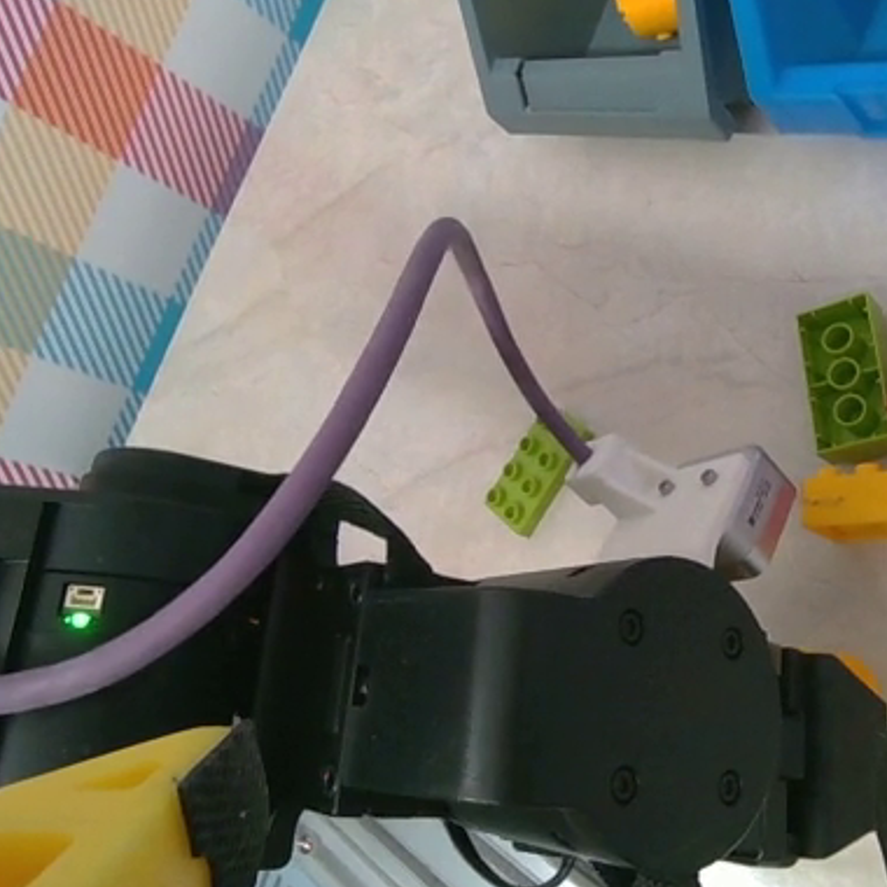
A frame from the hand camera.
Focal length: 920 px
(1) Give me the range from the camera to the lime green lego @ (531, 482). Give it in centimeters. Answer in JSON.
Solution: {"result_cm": 46.6}
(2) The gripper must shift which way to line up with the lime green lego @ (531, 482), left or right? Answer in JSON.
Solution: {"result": "left"}
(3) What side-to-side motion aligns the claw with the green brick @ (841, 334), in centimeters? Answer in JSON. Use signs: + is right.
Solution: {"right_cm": 11.7}
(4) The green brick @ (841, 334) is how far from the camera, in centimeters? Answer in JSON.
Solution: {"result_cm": 38.1}
